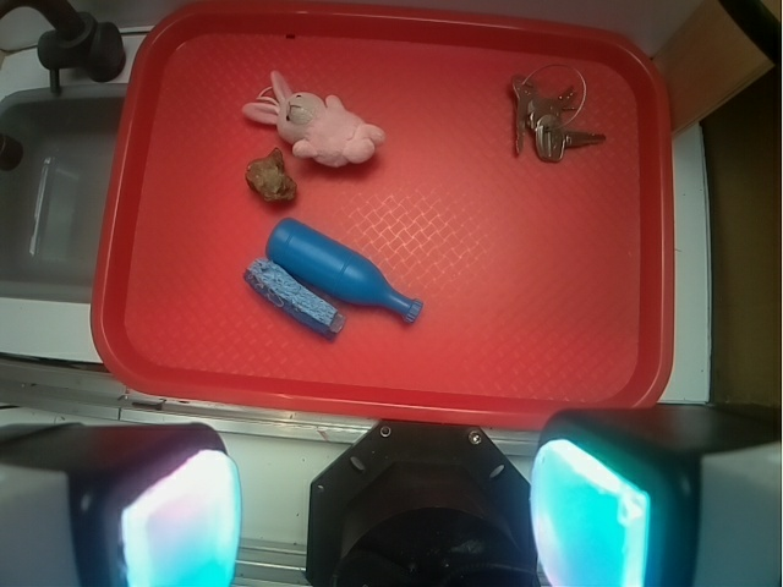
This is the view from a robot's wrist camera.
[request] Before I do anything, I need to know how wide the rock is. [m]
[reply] 0.028 metres.
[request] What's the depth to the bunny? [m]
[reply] 0.271 metres.
